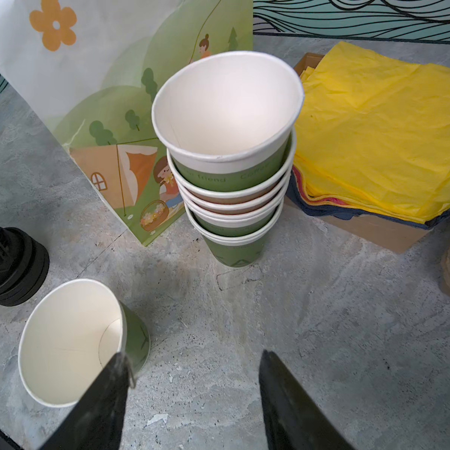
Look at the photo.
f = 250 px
If the top cup at (x=228, y=105) is struck on the side facing toward the green paper cup at (x=81, y=325), which way does it get knocked from the camera's view, left or right? right
If a level laser beam moves downward across the image from its top, which of the green paper cup at (x=81, y=325) or the top cup at (x=228, y=105) does it cross first? the top cup
Along the image's horizontal, which way should someone push the green paper cup at (x=81, y=325) to move it toward the top cup at (x=228, y=105), left or right? right
